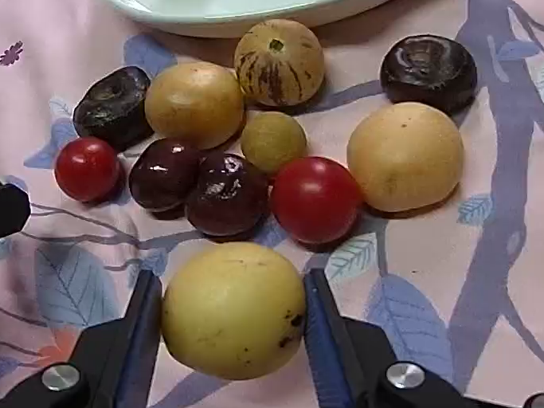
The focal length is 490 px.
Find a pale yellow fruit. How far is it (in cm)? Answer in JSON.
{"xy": [234, 311], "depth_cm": 10.7}
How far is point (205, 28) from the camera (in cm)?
25.1
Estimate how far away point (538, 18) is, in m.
0.220
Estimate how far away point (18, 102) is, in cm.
30.2
